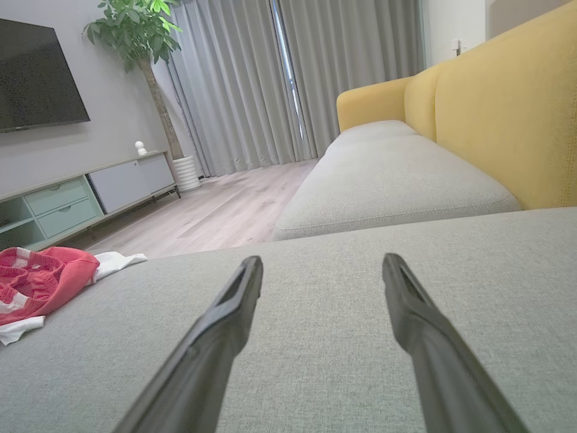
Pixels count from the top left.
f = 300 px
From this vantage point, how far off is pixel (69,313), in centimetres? around 42.6 cm
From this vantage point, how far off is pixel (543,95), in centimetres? around 50.8 cm
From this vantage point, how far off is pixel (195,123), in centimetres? around 405.0 cm
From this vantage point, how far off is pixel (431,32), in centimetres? around 264.2 cm
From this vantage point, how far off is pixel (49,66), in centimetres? around 241.8 cm
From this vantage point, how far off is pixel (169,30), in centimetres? around 326.7 cm
